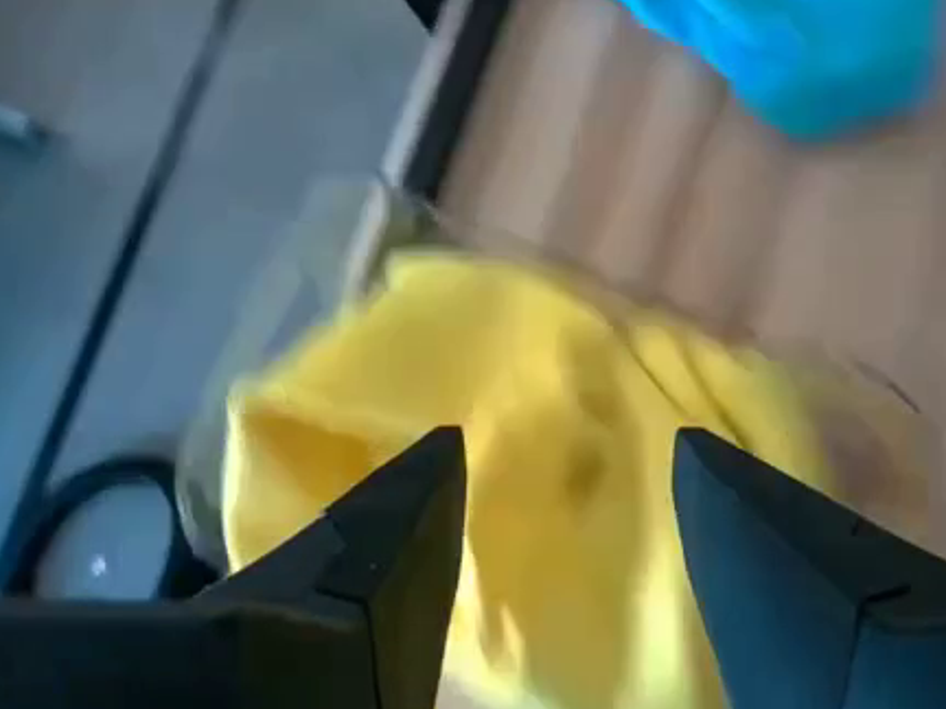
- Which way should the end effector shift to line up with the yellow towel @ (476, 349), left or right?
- left
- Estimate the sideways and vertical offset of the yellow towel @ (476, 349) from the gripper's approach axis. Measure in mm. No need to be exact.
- left 24mm; down 40mm
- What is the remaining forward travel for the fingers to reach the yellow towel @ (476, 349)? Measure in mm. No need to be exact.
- approx. 157mm
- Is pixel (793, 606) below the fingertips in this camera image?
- yes
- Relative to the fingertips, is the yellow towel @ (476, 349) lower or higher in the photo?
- higher
